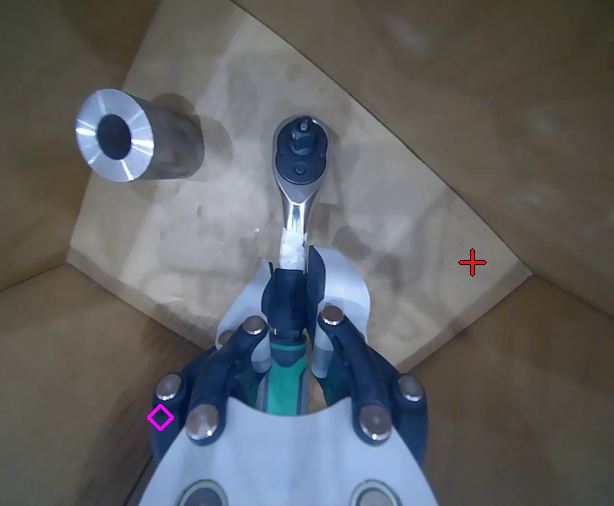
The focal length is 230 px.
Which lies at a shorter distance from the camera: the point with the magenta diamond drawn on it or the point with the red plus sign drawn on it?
The point with the magenta diamond drawn on it.
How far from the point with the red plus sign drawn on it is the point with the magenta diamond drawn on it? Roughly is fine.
202 mm.
